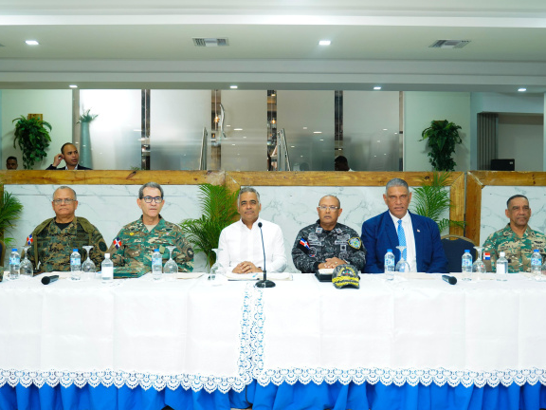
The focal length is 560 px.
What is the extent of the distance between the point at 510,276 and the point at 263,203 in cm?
288

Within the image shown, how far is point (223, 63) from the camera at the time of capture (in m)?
6.77

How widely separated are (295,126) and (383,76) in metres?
3.73

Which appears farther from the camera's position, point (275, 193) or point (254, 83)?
point (254, 83)

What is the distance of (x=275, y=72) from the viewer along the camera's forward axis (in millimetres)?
6838

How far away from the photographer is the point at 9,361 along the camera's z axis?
2.68 m

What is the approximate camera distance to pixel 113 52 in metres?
6.33

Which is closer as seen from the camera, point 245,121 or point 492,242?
point 492,242

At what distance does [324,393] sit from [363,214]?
3.24 metres

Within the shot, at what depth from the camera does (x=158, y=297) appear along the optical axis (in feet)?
8.89

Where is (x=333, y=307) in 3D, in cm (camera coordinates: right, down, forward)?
(29, 49, 271)

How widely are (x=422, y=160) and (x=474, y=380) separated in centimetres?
812

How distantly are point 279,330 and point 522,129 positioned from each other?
33.5ft

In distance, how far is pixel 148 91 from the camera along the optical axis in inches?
409

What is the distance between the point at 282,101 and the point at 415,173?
16.8 ft

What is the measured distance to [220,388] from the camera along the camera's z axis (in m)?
2.65

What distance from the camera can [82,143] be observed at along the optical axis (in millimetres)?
10396

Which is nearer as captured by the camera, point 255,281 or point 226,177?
point 255,281

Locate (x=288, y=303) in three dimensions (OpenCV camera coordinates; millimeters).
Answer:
(75, 473, 2701)

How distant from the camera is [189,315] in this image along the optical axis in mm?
2698

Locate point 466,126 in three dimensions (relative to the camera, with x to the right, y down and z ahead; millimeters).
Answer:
(3637, -1469, 10586)

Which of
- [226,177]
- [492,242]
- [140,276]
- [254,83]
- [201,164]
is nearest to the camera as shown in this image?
[140,276]

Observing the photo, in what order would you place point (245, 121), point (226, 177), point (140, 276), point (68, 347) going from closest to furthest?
point (68, 347) → point (140, 276) → point (226, 177) → point (245, 121)
